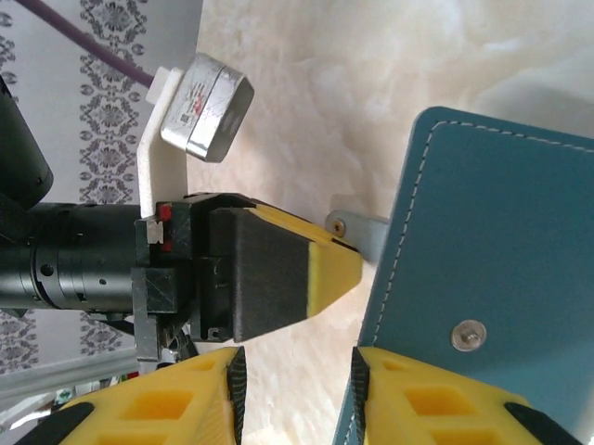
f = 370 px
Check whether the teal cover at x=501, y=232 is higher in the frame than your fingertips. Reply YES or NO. YES
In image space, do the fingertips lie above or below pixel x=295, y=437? above
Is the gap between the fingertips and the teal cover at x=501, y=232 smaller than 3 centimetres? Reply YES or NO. NO
